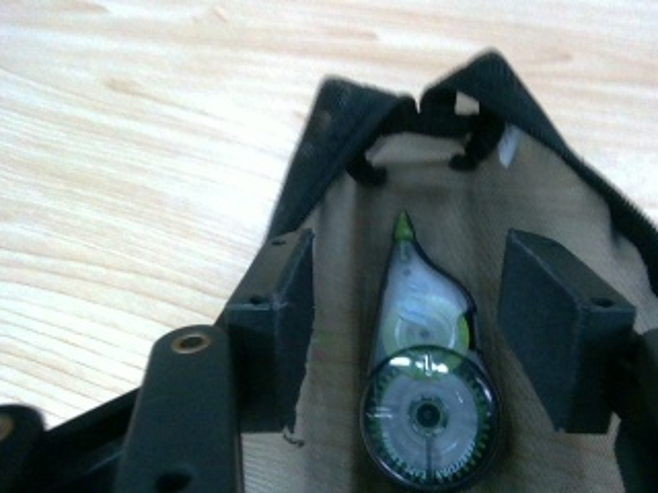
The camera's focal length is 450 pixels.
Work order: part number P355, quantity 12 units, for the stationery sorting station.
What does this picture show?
A gripper's two dark jaws are positioned over a correction tape dispenser with a green tip, which lies in an open fabric pouch with black edging on a light wooden surface.

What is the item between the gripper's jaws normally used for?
It is normally used to cover up writing mistakes on paper with a strip of correction tape.

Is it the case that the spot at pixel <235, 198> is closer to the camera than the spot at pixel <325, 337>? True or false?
false

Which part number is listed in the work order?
The part number listed is P355.

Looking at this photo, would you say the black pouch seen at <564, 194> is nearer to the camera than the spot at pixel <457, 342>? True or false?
false

